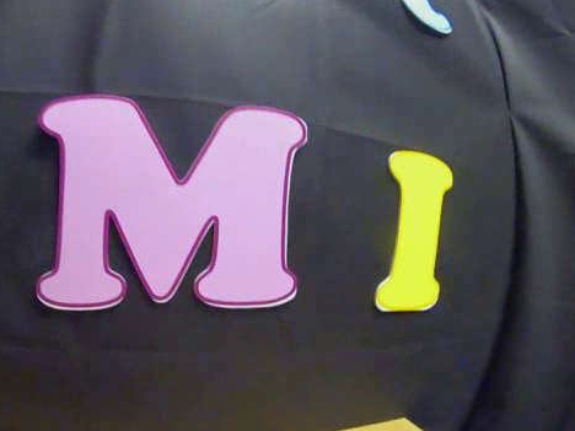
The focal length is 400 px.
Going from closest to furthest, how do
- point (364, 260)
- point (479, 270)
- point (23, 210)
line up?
point (23, 210)
point (364, 260)
point (479, 270)

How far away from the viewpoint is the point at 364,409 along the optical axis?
26.22 inches

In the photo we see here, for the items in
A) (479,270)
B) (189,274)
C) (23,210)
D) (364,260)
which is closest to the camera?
(23,210)

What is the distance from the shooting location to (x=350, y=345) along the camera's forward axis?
0.626 m

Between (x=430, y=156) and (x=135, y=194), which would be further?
(x=430, y=156)

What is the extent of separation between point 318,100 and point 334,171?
5.04 inches

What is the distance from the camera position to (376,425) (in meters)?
0.681

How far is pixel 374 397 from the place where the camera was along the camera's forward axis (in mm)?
669

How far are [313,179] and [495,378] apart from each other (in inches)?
28.46

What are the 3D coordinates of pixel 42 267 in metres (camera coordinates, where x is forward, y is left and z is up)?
(0.414, 0.301, -0.067)

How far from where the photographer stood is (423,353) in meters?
0.703

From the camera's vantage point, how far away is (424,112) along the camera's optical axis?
2.333 feet

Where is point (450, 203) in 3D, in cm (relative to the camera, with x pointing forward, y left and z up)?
(71.5, -31.6, 3.6)

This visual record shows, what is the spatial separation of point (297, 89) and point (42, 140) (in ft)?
1.233

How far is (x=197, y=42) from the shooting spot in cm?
51.9

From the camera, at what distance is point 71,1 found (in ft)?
1.424

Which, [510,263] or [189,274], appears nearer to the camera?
[189,274]

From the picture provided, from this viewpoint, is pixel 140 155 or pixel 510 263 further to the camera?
pixel 510 263

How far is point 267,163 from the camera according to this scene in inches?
21.42

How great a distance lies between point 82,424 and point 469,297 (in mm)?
773

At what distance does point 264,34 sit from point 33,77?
353mm

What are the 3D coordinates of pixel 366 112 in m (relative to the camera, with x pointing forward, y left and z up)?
(0.638, -0.140, 0.196)

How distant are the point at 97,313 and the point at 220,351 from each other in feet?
0.621
